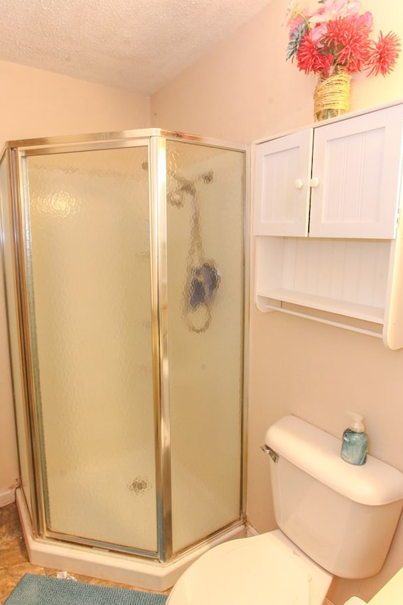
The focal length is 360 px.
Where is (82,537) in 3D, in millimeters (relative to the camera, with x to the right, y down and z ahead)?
(-541, 1059, 1670)

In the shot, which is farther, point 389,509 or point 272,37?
point 272,37

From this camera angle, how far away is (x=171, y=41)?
153 centimetres

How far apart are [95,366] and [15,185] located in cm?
85

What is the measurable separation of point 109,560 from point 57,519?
0.30 metres

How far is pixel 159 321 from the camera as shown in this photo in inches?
55.1

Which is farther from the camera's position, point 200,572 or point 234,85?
point 234,85

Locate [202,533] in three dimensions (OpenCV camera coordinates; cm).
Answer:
(0, 105, 171)

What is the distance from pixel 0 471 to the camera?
78.0 inches

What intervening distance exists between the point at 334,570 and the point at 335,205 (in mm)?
1116

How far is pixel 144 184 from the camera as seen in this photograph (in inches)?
52.6

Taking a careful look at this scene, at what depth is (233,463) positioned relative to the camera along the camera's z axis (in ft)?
5.79

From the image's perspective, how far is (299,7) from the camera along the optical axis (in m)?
1.20

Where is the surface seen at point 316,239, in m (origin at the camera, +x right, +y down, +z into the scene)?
(0.40, -0.22, 1.26)

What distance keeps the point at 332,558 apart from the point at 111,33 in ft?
6.89

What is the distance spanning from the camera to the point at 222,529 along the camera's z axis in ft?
5.78

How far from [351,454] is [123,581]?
116 centimetres

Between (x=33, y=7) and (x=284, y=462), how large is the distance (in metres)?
1.90

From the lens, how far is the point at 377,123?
2.94 feet

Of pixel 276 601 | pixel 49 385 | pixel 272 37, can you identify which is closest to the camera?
pixel 276 601

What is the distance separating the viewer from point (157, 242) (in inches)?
52.4

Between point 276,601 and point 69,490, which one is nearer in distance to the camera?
point 276,601

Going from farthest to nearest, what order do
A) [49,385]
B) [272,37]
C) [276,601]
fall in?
1. [49,385]
2. [272,37]
3. [276,601]
